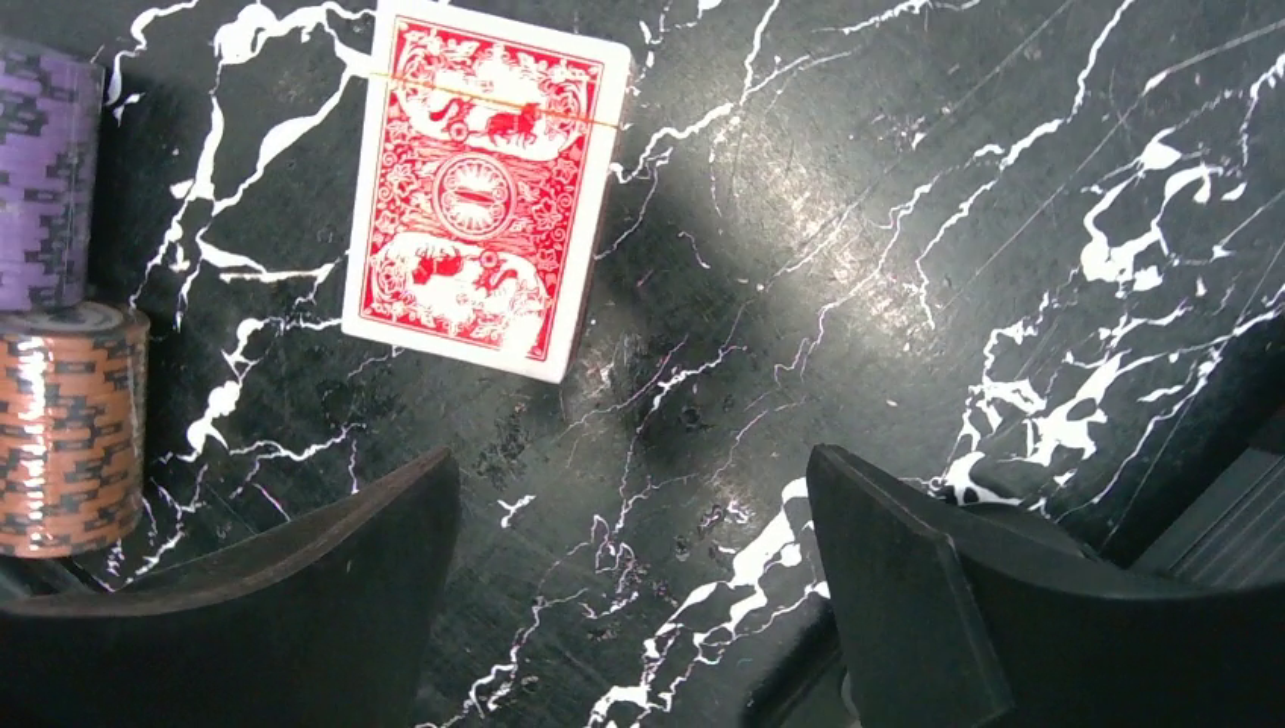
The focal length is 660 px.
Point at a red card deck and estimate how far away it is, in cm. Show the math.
Pixel: (497, 91)
Edges: (359, 166), (598, 213)
Size in the image = sqrt((598 - 359)^2 + (213 - 166)^2) = 244 px
Real size: about 6.5 cm
Distance from the camera = focal length * real size / size in the image = 660 * 6.5 / 244 = 17.6 cm
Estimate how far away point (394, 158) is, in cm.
17.3
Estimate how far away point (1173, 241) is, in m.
0.18
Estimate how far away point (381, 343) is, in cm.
20.5
